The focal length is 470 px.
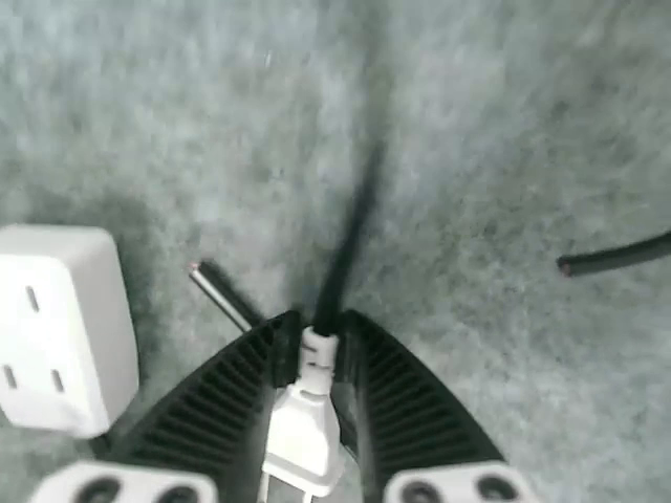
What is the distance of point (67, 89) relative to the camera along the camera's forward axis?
4.84 inches

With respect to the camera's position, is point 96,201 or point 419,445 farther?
point 96,201

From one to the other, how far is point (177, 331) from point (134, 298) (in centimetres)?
1.6

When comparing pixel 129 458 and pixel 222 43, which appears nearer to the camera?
pixel 129 458

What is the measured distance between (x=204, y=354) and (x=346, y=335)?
0.048m

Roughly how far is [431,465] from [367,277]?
55 millimetres

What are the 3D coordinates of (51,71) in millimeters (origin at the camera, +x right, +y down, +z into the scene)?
(-71, -45, 122)

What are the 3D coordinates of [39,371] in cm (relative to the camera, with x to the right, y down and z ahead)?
(-7.7, 3.3, 12.7)

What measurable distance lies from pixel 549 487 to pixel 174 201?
0.443 ft

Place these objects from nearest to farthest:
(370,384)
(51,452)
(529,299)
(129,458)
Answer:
(129,458) < (370,384) < (529,299) < (51,452)

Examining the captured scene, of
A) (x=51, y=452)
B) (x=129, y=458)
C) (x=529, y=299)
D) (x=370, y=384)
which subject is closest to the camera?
(x=129, y=458)

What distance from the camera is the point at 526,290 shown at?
12.2 centimetres

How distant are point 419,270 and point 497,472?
0.187 feet

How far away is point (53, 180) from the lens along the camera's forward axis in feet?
0.433

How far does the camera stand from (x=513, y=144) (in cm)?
11.2

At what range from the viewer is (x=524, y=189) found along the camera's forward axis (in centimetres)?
11.5

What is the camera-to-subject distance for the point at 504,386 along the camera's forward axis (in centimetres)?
13.2

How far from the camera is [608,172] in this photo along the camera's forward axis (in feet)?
0.364

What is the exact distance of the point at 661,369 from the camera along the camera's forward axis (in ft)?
0.405

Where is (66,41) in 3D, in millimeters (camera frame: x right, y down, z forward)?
(-66, -51, 119)

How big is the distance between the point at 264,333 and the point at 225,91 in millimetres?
60

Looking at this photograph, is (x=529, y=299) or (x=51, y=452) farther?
(x=51, y=452)

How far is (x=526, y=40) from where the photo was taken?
0.105 meters
